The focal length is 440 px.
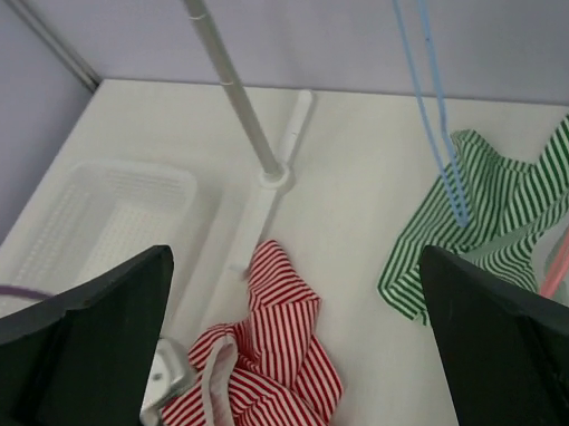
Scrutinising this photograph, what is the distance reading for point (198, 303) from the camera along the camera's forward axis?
0.686 m

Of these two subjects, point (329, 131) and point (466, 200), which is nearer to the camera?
point (466, 200)

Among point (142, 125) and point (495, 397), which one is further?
point (142, 125)

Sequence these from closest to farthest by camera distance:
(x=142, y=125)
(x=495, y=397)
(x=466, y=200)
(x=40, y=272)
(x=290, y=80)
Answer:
(x=495, y=397) → (x=466, y=200) → (x=40, y=272) → (x=290, y=80) → (x=142, y=125)

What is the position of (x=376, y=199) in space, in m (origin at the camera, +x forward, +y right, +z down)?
(0.685, 0.146, -0.022)

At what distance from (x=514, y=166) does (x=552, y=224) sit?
38.2 cm

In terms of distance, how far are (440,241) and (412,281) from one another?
79 mm

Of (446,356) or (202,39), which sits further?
(202,39)

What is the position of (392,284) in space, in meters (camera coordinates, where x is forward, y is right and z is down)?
(0.595, 0.147, 0.098)

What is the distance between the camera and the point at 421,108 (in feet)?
2.393

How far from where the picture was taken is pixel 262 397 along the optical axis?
540 millimetres

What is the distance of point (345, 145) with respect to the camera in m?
0.748

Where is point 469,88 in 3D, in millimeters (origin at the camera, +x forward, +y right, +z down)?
(702, 306, -206)

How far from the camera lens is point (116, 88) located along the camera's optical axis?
3.233ft

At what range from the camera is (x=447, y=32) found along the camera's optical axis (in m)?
0.615

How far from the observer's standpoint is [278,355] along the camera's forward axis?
0.575 m

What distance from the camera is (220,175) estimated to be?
2.596 ft

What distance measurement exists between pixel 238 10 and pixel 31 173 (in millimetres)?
578

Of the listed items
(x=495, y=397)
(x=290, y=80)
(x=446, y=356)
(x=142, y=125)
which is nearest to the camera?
(x=495, y=397)

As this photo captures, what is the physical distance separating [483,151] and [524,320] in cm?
62.1

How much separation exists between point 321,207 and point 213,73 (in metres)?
0.381

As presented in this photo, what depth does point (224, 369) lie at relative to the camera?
567 mm

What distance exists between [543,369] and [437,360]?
53.1 cm
